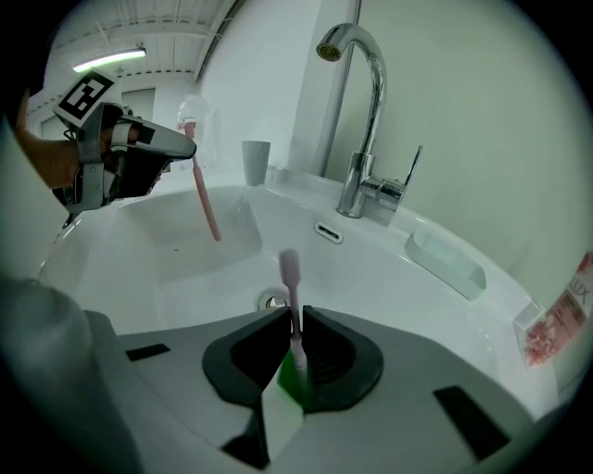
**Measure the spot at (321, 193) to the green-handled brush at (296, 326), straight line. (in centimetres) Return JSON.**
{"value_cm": 28.7}

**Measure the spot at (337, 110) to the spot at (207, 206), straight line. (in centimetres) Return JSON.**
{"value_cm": 50.6}

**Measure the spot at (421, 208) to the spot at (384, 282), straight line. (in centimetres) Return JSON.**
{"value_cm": 27.5}

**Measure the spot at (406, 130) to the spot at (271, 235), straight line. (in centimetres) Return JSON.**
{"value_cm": 44.3}

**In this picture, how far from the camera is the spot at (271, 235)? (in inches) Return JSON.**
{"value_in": 12.4}

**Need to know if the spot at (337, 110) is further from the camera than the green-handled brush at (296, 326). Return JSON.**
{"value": true}

